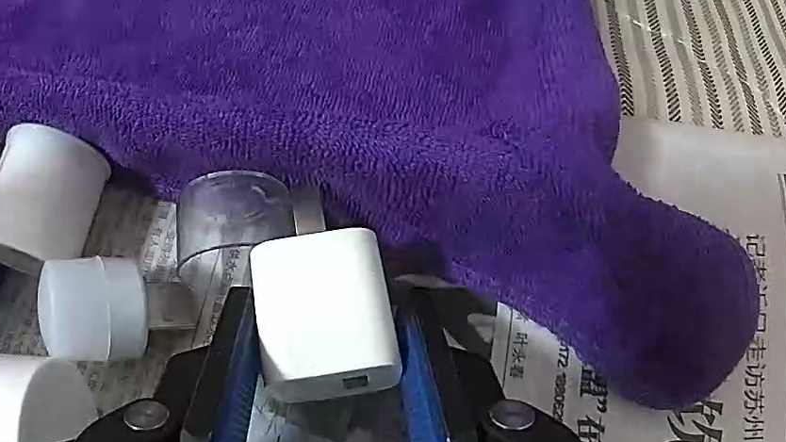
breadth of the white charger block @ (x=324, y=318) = 2.5 cm
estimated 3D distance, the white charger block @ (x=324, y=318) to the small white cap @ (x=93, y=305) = 4.8 cm
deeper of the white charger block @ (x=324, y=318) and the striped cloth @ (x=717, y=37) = The striped cloth
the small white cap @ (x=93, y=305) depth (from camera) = 11.1 cm
